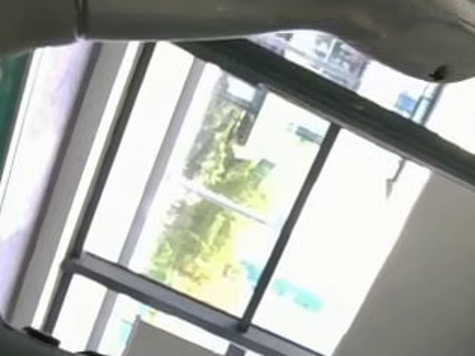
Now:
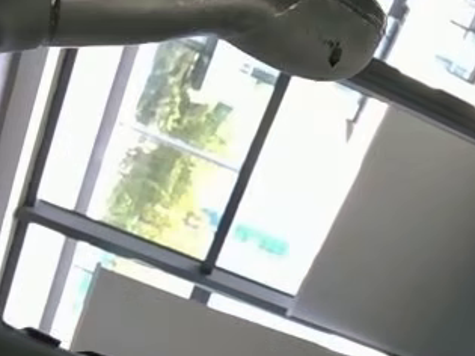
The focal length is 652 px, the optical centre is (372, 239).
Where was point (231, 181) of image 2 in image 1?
[271, 239]
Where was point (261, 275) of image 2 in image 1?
[296, 334]
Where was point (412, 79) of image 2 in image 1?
[451, 143]
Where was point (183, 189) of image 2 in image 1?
[222, 241]
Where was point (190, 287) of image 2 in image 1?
[226, 344]
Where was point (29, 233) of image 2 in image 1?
[73, 284]
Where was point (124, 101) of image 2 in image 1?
[173, 155]
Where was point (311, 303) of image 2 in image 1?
out of view
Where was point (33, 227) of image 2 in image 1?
[77, 278]
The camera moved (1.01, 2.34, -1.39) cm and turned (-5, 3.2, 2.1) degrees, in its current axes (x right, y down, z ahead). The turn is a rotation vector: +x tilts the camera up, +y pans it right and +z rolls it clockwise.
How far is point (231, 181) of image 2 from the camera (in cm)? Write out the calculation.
Match in image 1: (271, 239)
Lens distortion: small
Corrected for the turn = (271, 239) rotated by (5, -3.2, -2.1) degrees = (232, 186)
Shift in y = 186 - 181 = 5 px, too small to triangulate
Estimated depth ~ 301.3 cm
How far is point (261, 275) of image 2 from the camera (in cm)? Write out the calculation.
Match in image 1: (296, 334)
Lens distortion: small
Corrected for the turn = (296, 334) rotated by (5, -3.2, -2.1) degrees = (262, 280)
Shift in y = 280 - 275 = 5 px, too small to triangulate
Estimated depth ~ 317.2 cm
